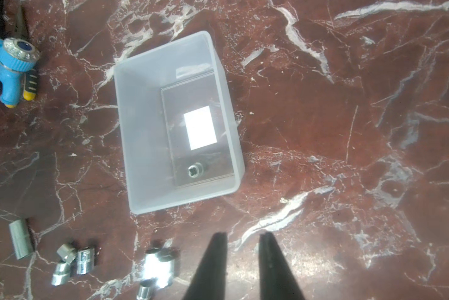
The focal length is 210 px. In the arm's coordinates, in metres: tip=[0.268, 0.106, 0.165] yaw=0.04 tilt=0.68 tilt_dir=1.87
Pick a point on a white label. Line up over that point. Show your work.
White label: pixel (199, 122)
Going straight down, the gripper lands at: (270, 197)
Offset right in the picture ≈ -0.089 m
Offset up in the picture ≈ 0.084 m
Picture right, in the arm's axes = (cos(yaw), sin(yaw)) = (cos(0.04), sin(0.04)) = (0.999, 0.040)
Picture up, in the arm's axes = (-sin(yaw), cos(yaw)) = (-0.040, 0.999)
Move = offset right × picture right + offset up × picture up = -0.089 × (0.999, 0.040) + 0.084 × (-0.040, 0.999) = (-0.092, 0.080) m
Goal = tip + move = (0.268, 0.106) + (-0.092, 0.080) = (0.176, 0.186) m
Length of the move = √((-0.092)² + 0.080²) = 0.122 m
Lined up already (within 0.02 m)? 0.122 ≥ 0.02, so no
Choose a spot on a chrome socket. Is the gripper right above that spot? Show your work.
Chrome socket: pixel (18, 227)
Going straight down, the gripper lands at: (270, 197)
Offset right in the picture ≈ -0.350 m
Offset up in the picture ≈ -0.049 m
Picture right, in the arm's axes = (cos(yaw), sin(yaw)) = (cos(0.04), sin(0.04)) = (0.999, 0.040)
Picture up, in the arm's axes = (-sin(yaw), cos(yaw)) = (-0.040, 0.999)
Move = offset right × picture right + offset up × picture up = -0.350 × (0.999, 0.040) + (-0.049) × (-0.040, 0.999) = (-0.348, -0.063) m
Goal = tip + move = (0.268, 0.106) + (-0.348, -0.063) = (-0.080, 0.043) m
Length of the move = √((-0.348)² + (-0.063)²) = 0.354 m
Lined up (within 0.02 m)? 0.354 ≥ 0.02, so no
